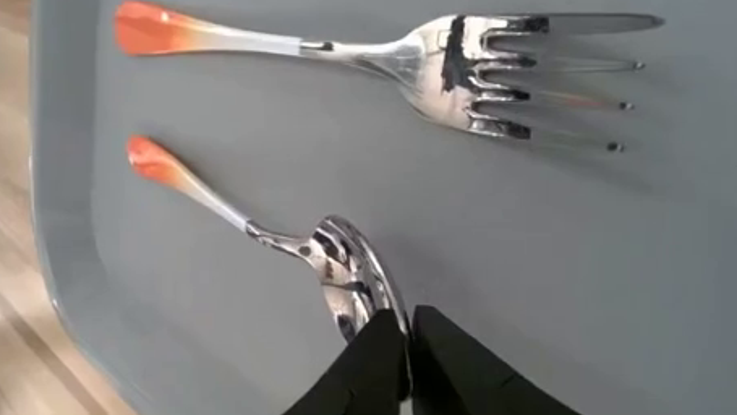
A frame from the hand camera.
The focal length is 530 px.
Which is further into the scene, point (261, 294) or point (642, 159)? Point (261, 294).
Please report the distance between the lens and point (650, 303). 0.104 metres.
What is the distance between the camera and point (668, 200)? 0.101 metres.
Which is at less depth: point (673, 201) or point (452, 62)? Point (673, 201).
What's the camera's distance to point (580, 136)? 0.110 metres.
